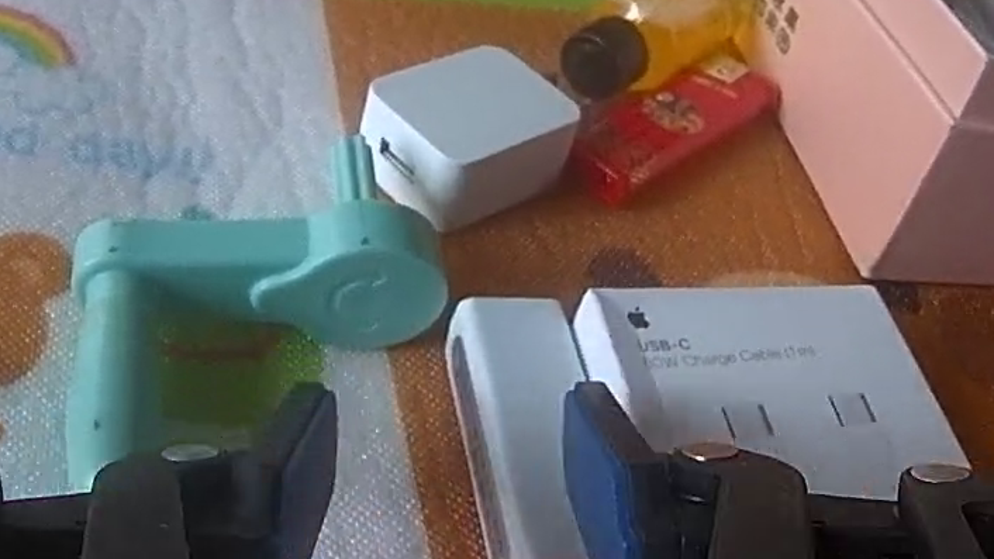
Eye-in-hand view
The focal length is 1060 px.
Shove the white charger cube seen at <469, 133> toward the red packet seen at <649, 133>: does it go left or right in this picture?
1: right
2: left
1
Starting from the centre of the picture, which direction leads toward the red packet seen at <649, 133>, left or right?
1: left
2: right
2
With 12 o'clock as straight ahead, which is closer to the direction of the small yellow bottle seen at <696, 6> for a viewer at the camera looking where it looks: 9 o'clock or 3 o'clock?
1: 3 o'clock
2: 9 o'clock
1
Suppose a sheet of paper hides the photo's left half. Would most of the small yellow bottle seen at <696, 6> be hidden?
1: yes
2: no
2
